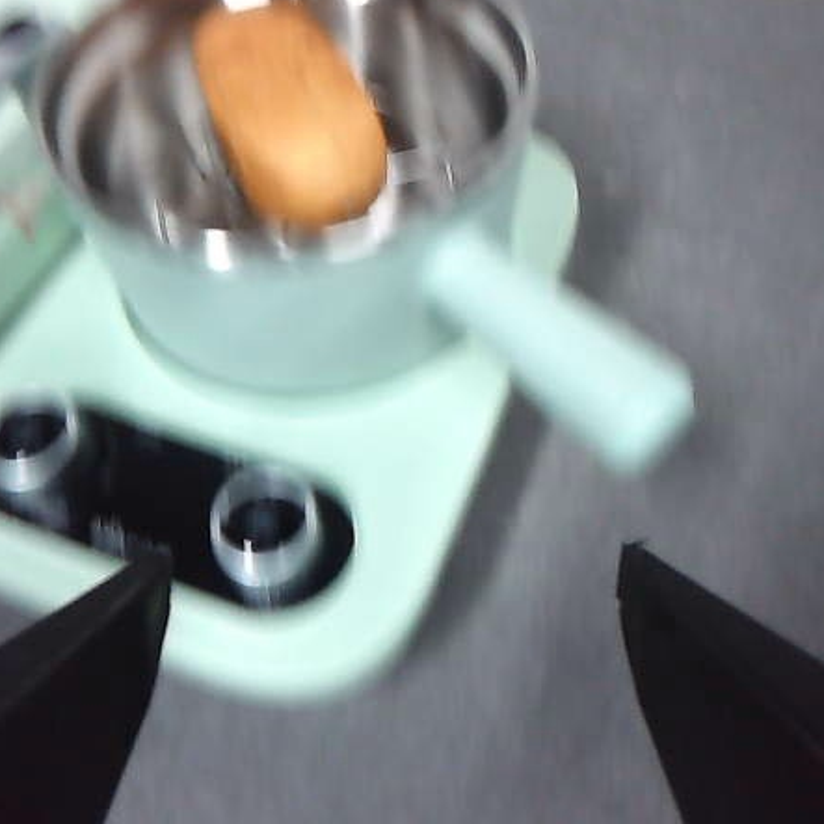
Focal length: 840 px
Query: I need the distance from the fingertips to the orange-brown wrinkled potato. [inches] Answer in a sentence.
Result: Distance from the claw tips to the orange-brown wrinkled potato is estimated at 7.3in.
